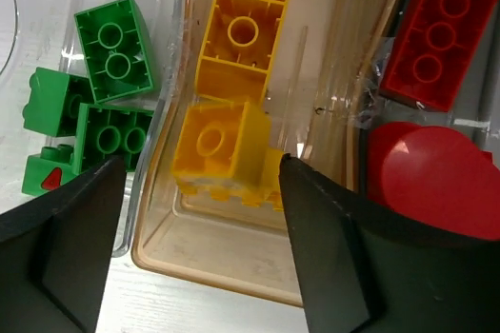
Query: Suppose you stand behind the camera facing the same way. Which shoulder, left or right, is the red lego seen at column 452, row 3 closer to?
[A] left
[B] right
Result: B
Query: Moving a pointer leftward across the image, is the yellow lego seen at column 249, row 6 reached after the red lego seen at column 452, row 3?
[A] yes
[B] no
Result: A
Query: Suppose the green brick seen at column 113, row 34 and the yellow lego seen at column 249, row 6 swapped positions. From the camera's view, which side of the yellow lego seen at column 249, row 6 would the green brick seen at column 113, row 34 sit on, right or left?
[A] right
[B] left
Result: A
